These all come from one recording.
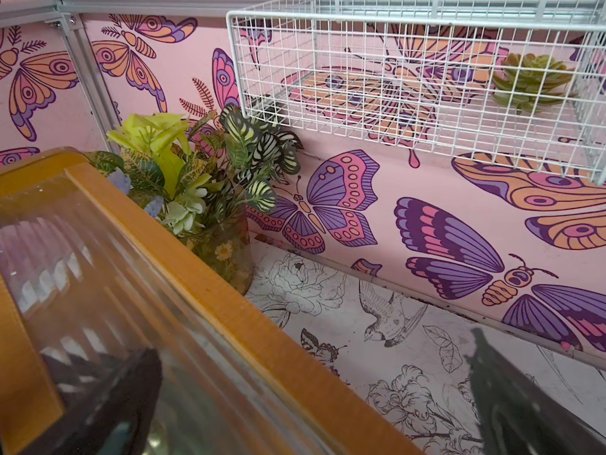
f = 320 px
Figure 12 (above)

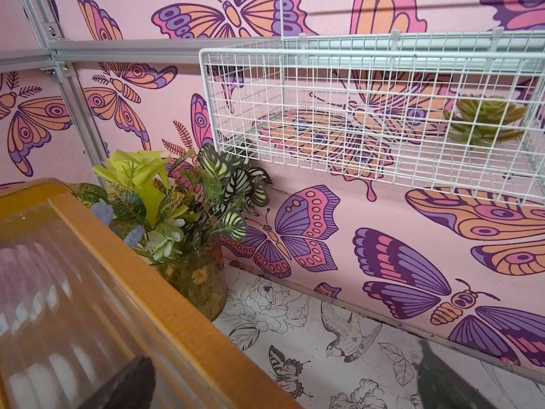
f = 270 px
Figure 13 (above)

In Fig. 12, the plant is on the left.
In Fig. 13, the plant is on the right.
